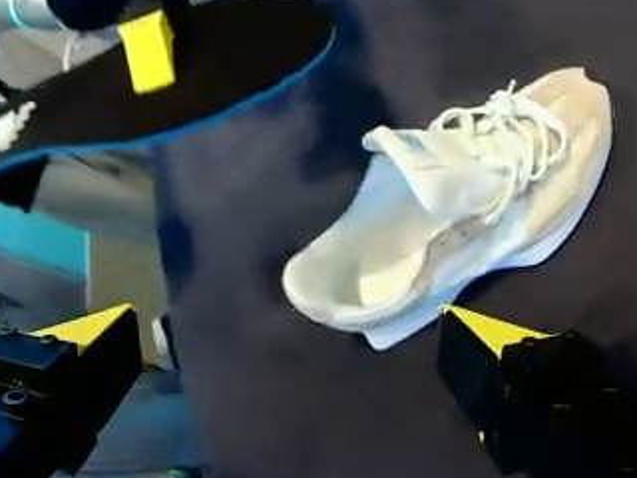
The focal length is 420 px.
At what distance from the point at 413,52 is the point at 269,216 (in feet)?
0.811

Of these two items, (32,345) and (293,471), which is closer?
(32,345)

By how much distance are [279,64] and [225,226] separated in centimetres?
36.7

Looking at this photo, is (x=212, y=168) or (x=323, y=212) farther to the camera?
(x=212, y=168)

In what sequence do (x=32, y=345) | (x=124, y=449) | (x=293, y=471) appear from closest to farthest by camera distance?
(x=32, y=345), (x=293, y=471), (x=124, y=449)

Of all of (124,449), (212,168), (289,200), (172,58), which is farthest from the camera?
(124,449)

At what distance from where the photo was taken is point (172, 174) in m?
0.639

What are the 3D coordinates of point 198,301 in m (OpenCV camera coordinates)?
(-0.154, 0.085, 0.526)

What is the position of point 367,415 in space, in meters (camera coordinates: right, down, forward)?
(0.046, 0.163, 0.360)

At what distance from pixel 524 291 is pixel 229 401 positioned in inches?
13.15

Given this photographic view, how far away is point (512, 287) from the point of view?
312 mm

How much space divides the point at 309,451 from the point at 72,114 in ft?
1.180

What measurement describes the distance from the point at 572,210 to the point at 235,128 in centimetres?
44.7

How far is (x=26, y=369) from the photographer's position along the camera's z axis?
6.4cm

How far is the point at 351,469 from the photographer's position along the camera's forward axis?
0.353 m

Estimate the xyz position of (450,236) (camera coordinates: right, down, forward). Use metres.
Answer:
(0.079, 0.000, 0.244)

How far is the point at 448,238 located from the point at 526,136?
0.087 meters

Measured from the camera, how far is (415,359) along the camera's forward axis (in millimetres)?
347

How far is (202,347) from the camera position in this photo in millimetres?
503

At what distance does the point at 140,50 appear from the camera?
18.2cm

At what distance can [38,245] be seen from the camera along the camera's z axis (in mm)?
2134

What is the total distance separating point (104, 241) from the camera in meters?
2.360
